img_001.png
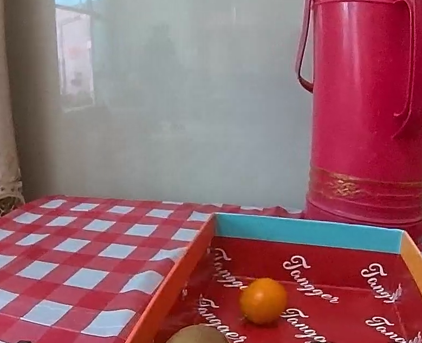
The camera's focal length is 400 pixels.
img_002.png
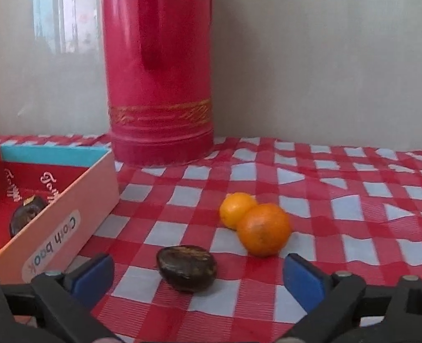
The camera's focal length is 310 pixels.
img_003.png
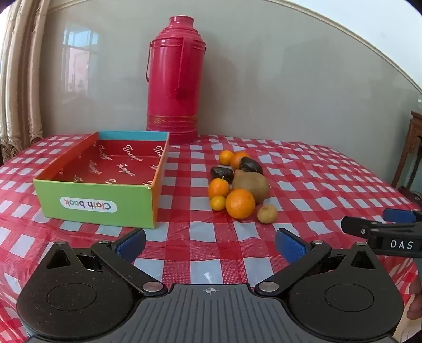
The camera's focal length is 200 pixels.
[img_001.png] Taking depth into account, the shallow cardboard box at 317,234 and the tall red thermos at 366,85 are 0.165 m apart.
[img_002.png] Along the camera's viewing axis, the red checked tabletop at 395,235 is 0.244 m out.
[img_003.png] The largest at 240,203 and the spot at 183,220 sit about 0.073 m from each other.
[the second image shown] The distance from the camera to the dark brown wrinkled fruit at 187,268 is 0.185 m.
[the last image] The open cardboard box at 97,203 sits 0.193 m from the camera.
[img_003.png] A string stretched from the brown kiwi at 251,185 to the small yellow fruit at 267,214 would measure 0.050 m.
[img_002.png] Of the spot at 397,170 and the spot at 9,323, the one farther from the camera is the spot at 397,170.
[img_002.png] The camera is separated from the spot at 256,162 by 0.378 m.
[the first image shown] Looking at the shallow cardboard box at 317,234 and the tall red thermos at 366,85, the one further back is the tall red thermos.
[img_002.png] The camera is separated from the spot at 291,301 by 0.188 m.
